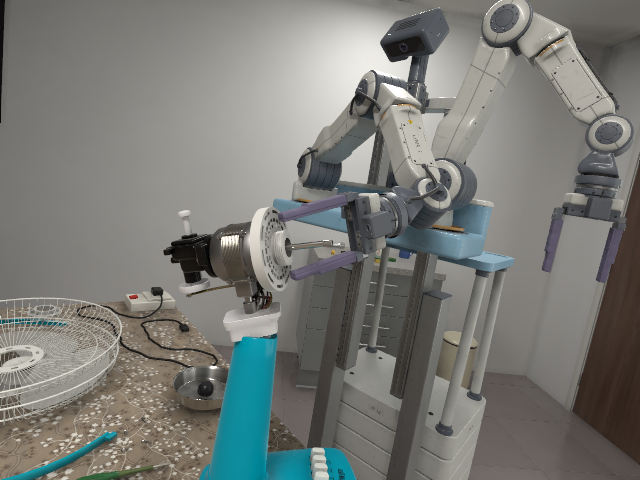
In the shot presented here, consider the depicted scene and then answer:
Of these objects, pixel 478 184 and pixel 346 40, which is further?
pixel 478 184

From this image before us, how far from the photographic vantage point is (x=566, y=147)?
2898 millimetres

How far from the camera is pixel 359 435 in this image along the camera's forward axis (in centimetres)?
132.3

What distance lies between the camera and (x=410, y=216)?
55.8cm

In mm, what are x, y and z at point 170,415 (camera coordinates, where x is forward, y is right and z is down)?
(807, -316, 371)

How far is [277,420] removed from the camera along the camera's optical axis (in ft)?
2.779

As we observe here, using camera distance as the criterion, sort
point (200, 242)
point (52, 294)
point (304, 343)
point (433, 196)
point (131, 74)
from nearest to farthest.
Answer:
point (200, 242) → point (433, 196) → point (304, 343) → point (131, 74) → point (52, 294)

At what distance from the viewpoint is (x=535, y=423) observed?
8.060 ft

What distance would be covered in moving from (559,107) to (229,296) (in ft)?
9.255

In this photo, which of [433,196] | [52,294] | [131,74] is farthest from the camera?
[52,294]

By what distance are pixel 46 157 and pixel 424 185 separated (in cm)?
280.2

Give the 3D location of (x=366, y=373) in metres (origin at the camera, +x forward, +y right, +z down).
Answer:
(1.439, 0.175, 0.503)

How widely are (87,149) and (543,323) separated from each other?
360.9 cm

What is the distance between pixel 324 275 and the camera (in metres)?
2.284

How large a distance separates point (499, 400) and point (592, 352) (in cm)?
69.4

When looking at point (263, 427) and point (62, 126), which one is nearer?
point (263, 427)

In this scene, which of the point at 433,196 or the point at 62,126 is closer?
the point at 433,196

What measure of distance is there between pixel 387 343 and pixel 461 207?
5.554ft

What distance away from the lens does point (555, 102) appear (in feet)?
9.297

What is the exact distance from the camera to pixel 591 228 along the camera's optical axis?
272.3cm

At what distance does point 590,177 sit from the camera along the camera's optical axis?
66.3 centimetres

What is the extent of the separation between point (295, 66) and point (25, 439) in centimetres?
248.6

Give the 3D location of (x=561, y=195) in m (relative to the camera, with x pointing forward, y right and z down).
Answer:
(2.955, 1.869, -0.344)
